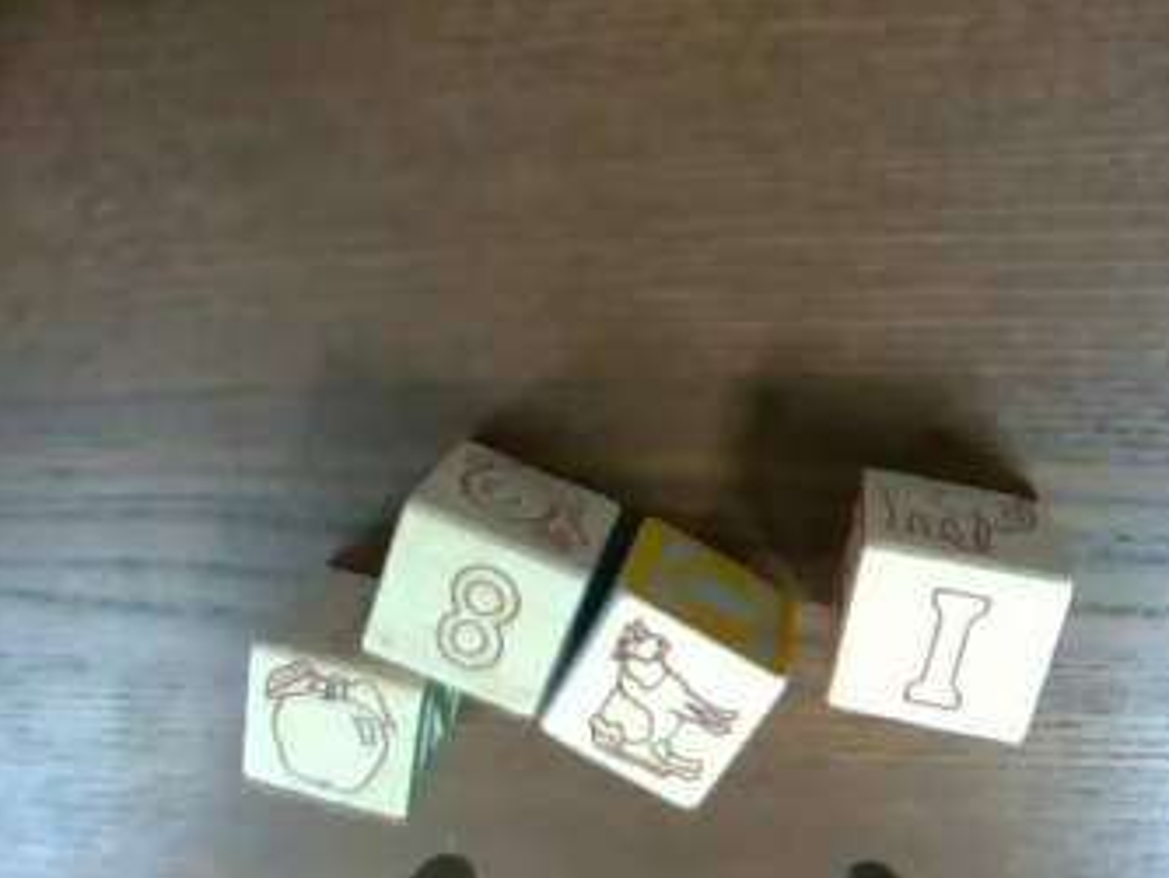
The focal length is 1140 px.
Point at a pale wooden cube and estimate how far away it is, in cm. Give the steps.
Position in the image: (673, 683)
Endpoints: (623, 777), (735, 564)
Apparent size = √((735 − 623)² + (777 − 564)²) = 241 px
True size ≈ 4.1 cm
Distance from the camera = focal length × true size ÷ apparent size = 1140 × 4.1 ÷ 241 = 19.4 cm
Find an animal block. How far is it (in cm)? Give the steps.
Position in the image: (502, 526)
Endpoints: (443, 680), (530, 470)
Apparent size = √((530 − 443)² + (680 − 470)²) = 227 px
True size ≈ 3.8 cm
Distance from the camera = focal length × true size ÷ apparent size = 1140 × 3.8 ÷ 227 = 19.1 cm
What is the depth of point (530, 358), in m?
0.195
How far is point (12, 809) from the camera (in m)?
0.252
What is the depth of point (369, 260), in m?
0.193
